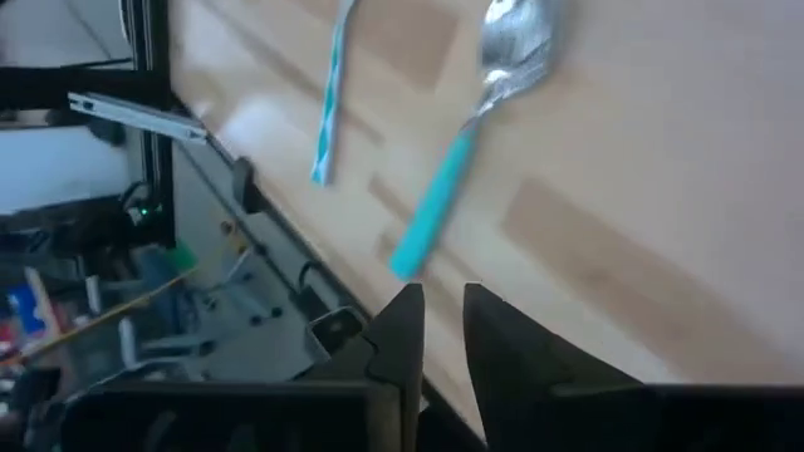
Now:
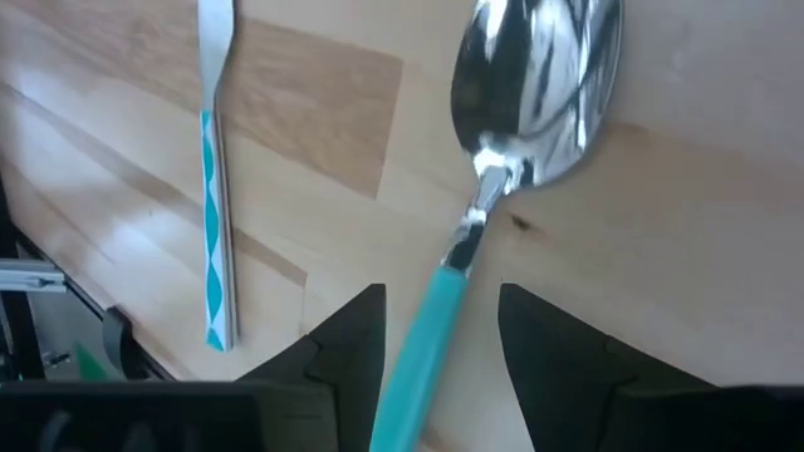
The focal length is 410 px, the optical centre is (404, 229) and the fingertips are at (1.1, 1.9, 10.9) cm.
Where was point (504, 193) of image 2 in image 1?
[501, 97]
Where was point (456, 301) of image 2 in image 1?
[464, 153]
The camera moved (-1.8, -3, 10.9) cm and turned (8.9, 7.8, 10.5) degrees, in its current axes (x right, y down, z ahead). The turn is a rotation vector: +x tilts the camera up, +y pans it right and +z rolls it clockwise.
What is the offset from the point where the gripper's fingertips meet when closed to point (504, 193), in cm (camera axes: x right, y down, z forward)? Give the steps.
In image 1: (501, 97)
Lens distortion: small
Corrected for the turn = (501, 97) rotated by (-8.9, -7.8, -10.5) degrees = (423, 157)
Disparity in x = 423 - 504 = -81 px
Pixels from centre = 423 - 404 = 19 px
Depth = (focal length * move right - pixels from centre * move ahead) / disparity = (410 * (-1.8) - 19 * 10.9) / (-81) = (-738 - 207.1) / (-81) = -945.1 / (-81) = 11.7 cm
Right of the camera = (x - centre x) * depth / focal length = (504 - 404) * 11.7 / 410 = 2.9 cm
Down from the camera = (y - centre y) * depth / focal length = (193 - 229) * 11.7 / 410 = -1.0 cm
Offset = (right, down, depth) - fingertips = (2.9, -1.0, 11.7) - (1.1, 1.9, 10.9) = (1.8, -2.9, 0.8) cm
Between the fingers? no
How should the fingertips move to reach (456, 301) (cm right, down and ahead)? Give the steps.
In image 1: (464, 153)
Lens distortion: small
Corrected for the turn = (464, 153) rotated by (-8.9, -7.8, -10.5) degrees = (399, 213)
Disparity in y = 213 - 301 = -88 px
Pixels from centre = 213 - 229 = -16 px
Depth = (focal length * move down - pixels from centre * move ahead) / disparity = (410 * (-3) - (-16) * 10.9) / (-88) = (-1230 - (-174.4)) / (-88) = -1055.6 / (-88) = 12.0 cm
Right of the camera = (x - centre x) * depth / focal length = (456 - 404) * 12.0 / 410 = 1.5 cm
Down from the camera = (y - centre y) * depth / focal length = (301 - 229) * 12.0 / 410 = 2.1 cm
Offset = (right, down, depth) - fingertips = (1.5, 2.1, 12.0) - (1.1, 1.9, 10.9) = (0.4, 0.2, 1.1) cm
Between the fingers? maybe
